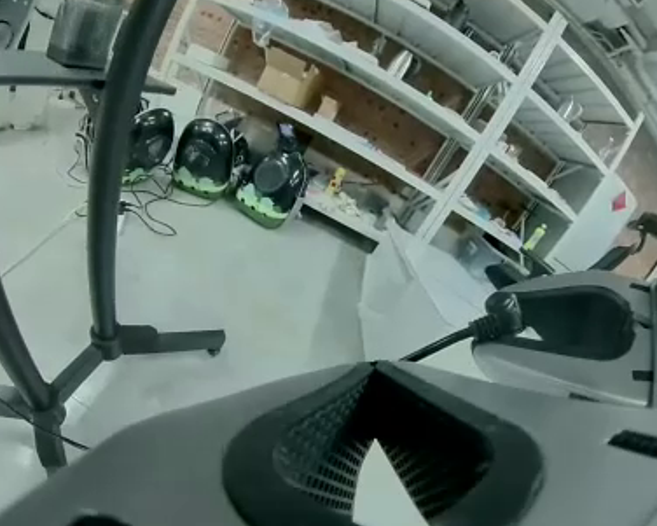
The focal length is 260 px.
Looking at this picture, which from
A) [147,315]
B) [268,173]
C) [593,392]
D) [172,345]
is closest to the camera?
[593,392]

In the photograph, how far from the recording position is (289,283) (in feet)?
3.90

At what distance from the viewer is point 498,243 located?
74.55 inches

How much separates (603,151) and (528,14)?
117.7 cm

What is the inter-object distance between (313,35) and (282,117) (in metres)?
0.86

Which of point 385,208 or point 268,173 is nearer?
point 268,173

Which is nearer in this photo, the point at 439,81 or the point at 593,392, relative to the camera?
the point at 593,392

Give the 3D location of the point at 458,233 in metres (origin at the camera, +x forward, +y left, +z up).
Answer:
(2.280, -1.216, 0.271)

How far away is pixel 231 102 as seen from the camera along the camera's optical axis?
1961 millimetres

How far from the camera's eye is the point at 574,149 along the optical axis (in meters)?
1.36

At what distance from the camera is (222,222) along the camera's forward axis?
1.31 meters

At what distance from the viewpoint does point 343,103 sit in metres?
1.91

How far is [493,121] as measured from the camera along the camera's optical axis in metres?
1.28

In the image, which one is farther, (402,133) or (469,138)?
(402,133)

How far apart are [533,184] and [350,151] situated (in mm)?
1440

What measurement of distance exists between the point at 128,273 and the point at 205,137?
0.73 meters

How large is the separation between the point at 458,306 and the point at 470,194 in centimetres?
176.7

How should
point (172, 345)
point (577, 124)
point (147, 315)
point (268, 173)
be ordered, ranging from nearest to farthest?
point (172, 345) < point (147, 315) < point (268, 173) < point (577, 124)

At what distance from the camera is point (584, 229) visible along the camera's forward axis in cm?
152.0

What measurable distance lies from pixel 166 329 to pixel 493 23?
8.276ft

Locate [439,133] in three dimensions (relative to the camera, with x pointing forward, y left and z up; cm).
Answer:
(190.2, -89.3, 107.1)

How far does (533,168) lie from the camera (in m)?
1.90

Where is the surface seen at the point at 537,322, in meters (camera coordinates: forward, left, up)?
(0.157, -0.150, -0.047)
